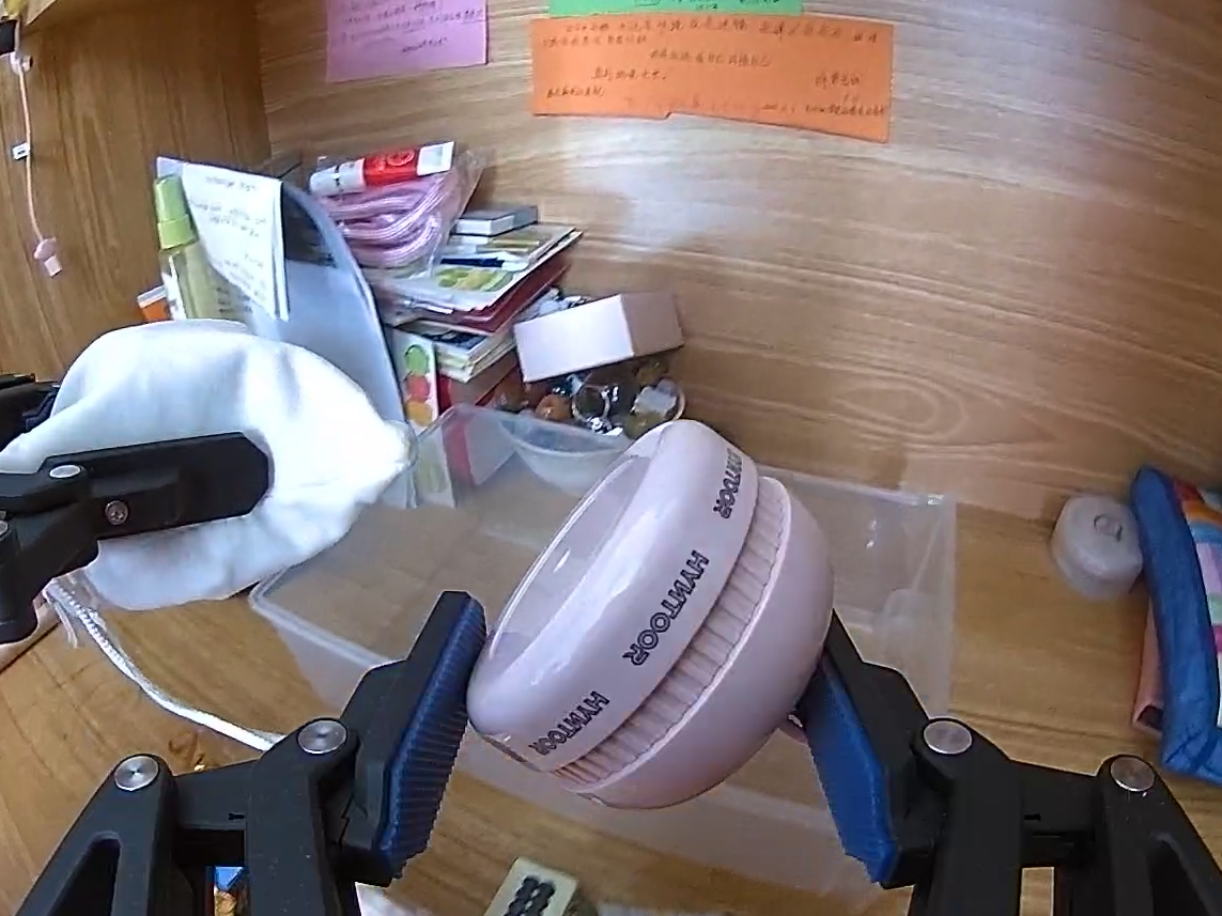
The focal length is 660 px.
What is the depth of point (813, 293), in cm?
35.9
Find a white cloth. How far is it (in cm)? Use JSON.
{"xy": [172, 379], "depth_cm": 12.0}
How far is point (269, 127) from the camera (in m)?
0.443
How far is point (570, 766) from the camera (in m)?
0.086
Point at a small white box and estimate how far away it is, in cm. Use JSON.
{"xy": [636, 322], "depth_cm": 34.6}
